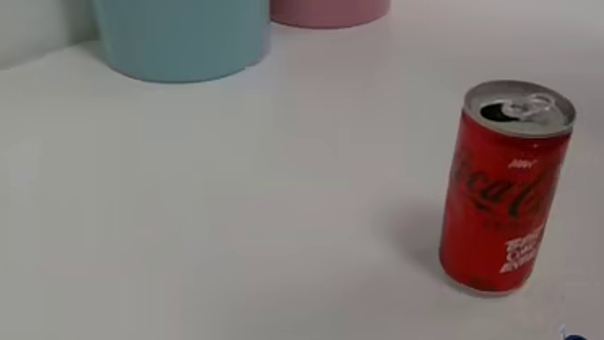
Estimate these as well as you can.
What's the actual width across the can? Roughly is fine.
It measures about 5 centimetres.
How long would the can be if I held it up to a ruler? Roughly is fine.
11 centimetres or so.
